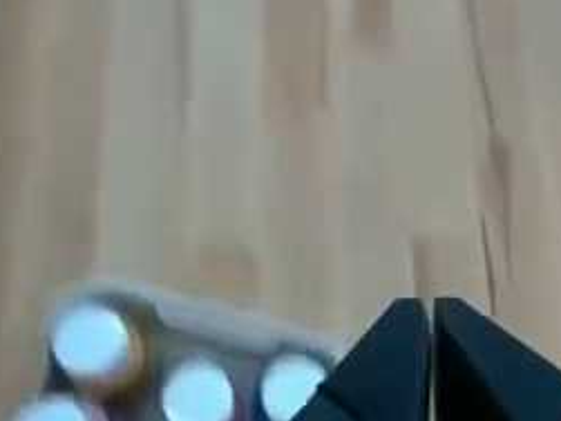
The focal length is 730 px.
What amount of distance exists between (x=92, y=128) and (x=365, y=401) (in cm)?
39.0

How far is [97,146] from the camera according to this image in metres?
0.435

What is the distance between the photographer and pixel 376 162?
0.437 m

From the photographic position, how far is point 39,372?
390 millimetres

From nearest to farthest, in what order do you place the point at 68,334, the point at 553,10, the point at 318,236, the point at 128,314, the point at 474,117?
the point at 68,334
the point at 128,314
the point at 318,236
the point at 474,117
the point at 553,10

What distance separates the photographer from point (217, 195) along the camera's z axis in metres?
0.426

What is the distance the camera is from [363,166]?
1.429 ft

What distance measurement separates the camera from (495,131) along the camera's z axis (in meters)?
0.447

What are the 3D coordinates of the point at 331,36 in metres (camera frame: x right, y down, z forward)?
(0.034, -0.111, 0.466)

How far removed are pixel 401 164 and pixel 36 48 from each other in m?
0.229

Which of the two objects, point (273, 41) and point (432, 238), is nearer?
point (432, 238)

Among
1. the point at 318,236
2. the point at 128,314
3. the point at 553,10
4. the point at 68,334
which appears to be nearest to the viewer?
the point at 68,334

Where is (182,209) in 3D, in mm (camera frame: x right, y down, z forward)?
(-54, -1, 423)

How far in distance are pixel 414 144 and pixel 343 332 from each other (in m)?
0.125

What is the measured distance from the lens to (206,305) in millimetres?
404

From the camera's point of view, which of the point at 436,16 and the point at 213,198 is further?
the point at 436,16

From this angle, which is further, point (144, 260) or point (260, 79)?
point (260, 79)

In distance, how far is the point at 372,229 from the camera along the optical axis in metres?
0.422

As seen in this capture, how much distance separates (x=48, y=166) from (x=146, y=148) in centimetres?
5.4

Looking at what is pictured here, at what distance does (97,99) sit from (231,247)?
0.395 feet

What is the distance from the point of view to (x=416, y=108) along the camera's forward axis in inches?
17.75

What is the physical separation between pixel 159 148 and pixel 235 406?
0.191m

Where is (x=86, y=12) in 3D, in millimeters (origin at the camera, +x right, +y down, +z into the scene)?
(-117, -122, 466)
